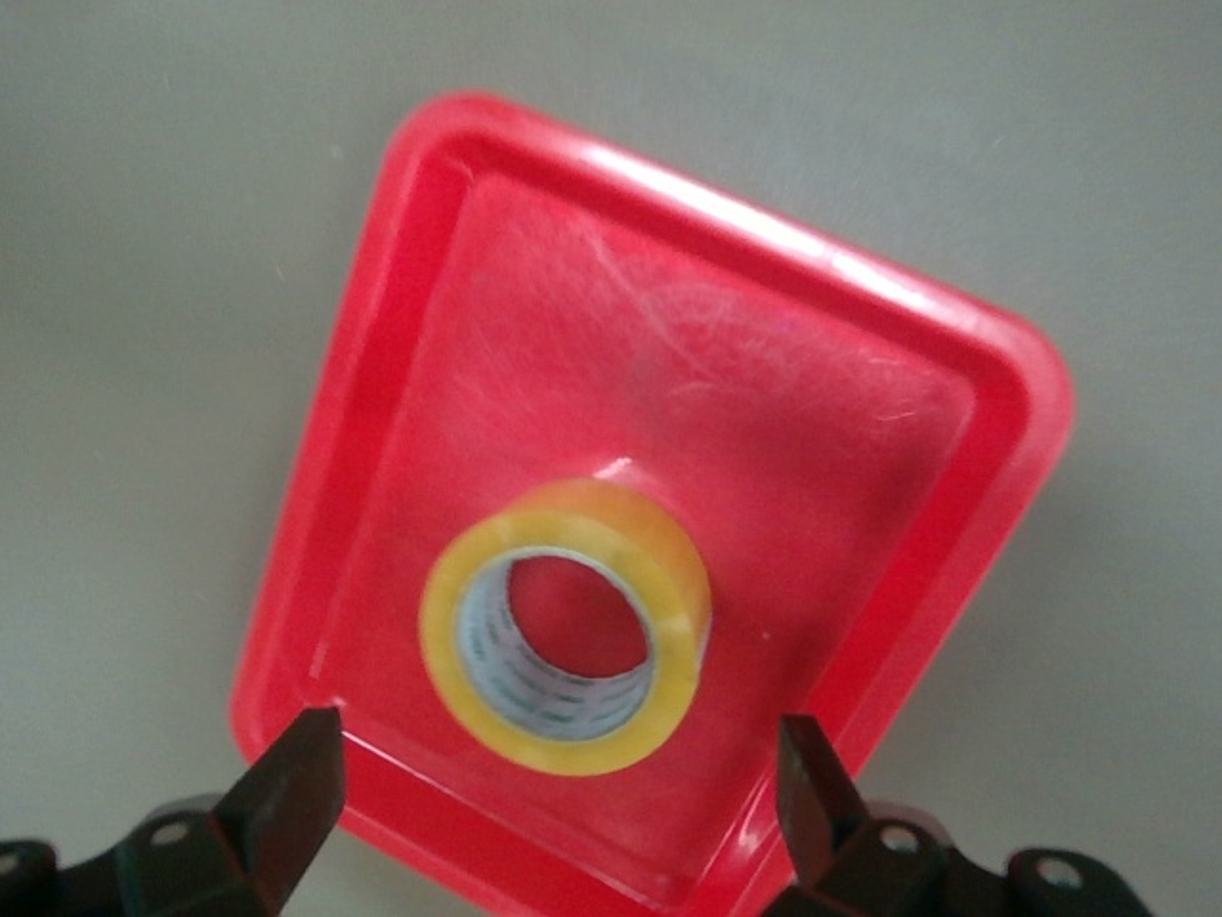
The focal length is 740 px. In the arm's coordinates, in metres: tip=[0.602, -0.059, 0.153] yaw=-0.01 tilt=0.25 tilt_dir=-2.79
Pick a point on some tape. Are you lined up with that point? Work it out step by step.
Tape: pixel (661, 560)
Spot straight below the gripper: (652, 568)
Gap right in the picture ~ 0.002 m
Gap up in the picture ~ 0.001 m
Picture right, in the arm's axes = (cos(yaw), sin(yaw)) = (cos(-0.01), sin(-0.01)) = (1.000, -0.010)
Picture up, in the arm's axes = (-sin(yaw), cos(yaw)) = (0.010, 1.000)
Move = gap right * picture right + gap up * picture up = 0.002 * (1.000, -0.010) + 0.001 * (0.010, 1.000) = (0.002, 0.001) m
Target = tip + move = (0.602, -0.059) + (0.002, 0.001) = (0.604, -0.058) m
Length of the move = sqrt(0.002**2 + 0.001**2) = 0.002 m
Lined up (within 0.02 m)? 0.002 < 0.02, so yes
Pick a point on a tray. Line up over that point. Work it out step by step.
Tray: pixel (764, 383)
Spot straight below the gripper: (652, 568)
Gap right in the picture ~ 0.036 m
Gap up in the picture ~ 0.061 m
Picture right, in the arm's axes = (cos(yaw), sin(yaw)) = (cos(-0.01), sin(-0.01)) = (1.000, -0.010)
Picture up, in the arm's axes = (-sin(yaw), cos(yaw)) = (0.010, 1.000)
Move = gap right * picture right + gap up * picture up = 0.036 * (1.000, -0.010) + 0.061 * (0.010, 1.000) = (0.037, 0.061) m
Target = tip + move = (0.602, -0.059) + (0.037, 0.061) = (0.639, 0.002) m
Length of the move = sqrt(0.037**2 + 0.061**2) = 0.071 m
Already lined up (within 0.02 m)? 0.071 >= 0.02, so no
